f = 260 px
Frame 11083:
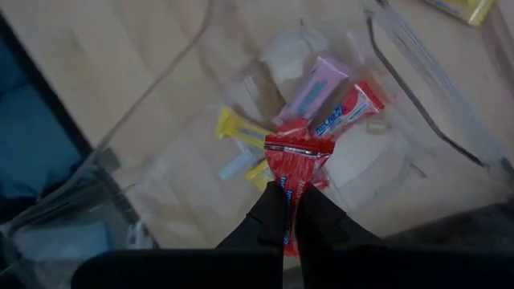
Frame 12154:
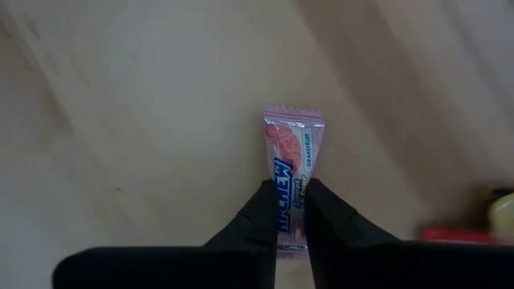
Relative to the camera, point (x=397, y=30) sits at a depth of 10.3 centimeters.
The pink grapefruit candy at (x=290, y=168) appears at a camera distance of 9.9 centimeters.
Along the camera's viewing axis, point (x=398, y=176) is 10.7 centimeters out.
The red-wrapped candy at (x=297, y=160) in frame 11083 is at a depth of 9.2 centimeters.
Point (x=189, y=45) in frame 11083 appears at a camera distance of 21.3 centimeters.
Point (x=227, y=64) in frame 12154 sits 10.9 centimeters from the camera.
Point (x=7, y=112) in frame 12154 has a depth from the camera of 11.9 centimeters.
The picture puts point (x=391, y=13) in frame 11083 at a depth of 17.5 centimeters.
